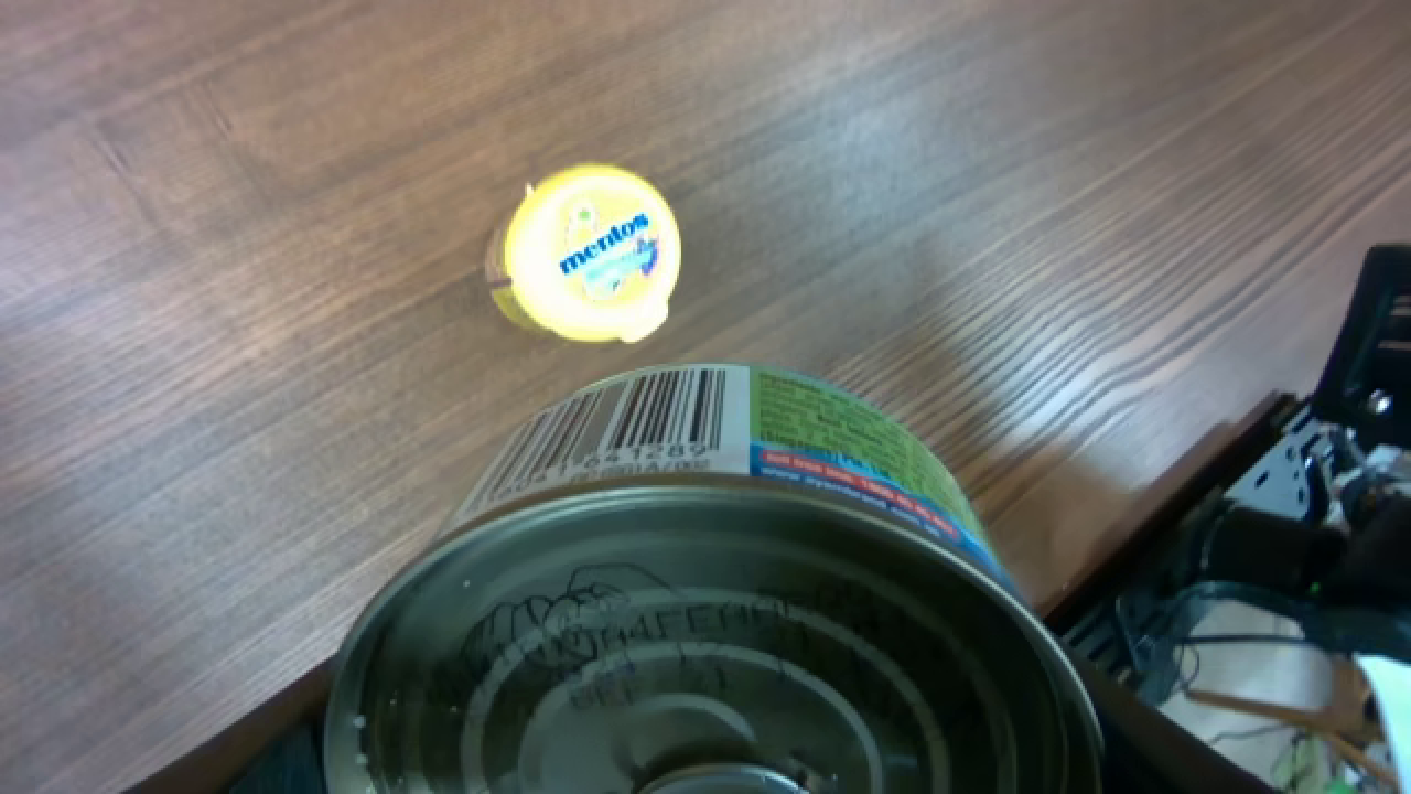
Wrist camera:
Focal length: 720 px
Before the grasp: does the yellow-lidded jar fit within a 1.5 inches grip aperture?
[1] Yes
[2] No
[2]

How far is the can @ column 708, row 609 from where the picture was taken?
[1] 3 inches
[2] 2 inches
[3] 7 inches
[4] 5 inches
[1]

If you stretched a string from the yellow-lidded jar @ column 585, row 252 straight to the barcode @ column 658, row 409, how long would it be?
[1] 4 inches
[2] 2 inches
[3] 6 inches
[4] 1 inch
[3]

